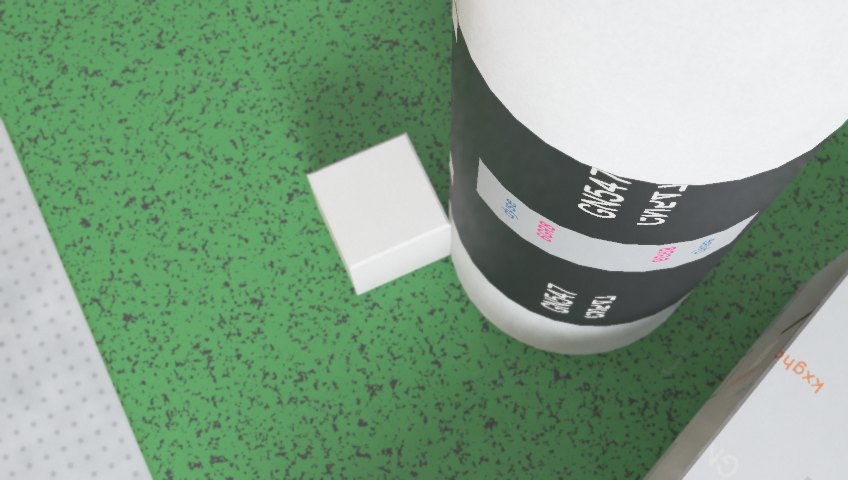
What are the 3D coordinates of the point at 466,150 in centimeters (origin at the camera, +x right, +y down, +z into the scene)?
(0.9, -1.9, 22.8)

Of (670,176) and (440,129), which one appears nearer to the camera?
(670,176)

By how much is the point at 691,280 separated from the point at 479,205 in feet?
0.183

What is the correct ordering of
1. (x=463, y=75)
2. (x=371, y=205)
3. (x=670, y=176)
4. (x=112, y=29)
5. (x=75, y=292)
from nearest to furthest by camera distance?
1. (x=670, y=176)
2. (x=463, y=75)
3. (x=371, y=205)
4. (x=75, y=292)
5. (x=112, y=29)

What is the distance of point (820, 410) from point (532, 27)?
0.457 ft

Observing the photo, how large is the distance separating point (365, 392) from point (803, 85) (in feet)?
0.655

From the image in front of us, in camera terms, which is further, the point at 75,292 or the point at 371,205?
the point at 75,292

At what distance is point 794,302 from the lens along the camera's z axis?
1.014 feet

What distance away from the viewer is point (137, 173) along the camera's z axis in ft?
1.122

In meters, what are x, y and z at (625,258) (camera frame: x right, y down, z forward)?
(0.041, 0.004, 0.223)

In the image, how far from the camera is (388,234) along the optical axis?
0.303 meters

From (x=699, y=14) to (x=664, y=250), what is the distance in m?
0.087

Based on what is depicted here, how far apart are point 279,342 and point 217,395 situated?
0.024 meters

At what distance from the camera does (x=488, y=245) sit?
262 mm

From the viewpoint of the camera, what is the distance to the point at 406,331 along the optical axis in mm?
326

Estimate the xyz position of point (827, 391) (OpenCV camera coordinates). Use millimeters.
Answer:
(92, 34, 250)

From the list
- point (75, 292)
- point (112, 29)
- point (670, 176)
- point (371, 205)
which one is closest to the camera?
point (670, 176)

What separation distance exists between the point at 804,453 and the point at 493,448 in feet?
0.317

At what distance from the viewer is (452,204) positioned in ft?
0.938

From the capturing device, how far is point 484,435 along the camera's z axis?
1.041ft

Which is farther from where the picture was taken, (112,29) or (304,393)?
(112,29)

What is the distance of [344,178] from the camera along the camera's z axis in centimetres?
30.8

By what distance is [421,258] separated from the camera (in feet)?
1.057
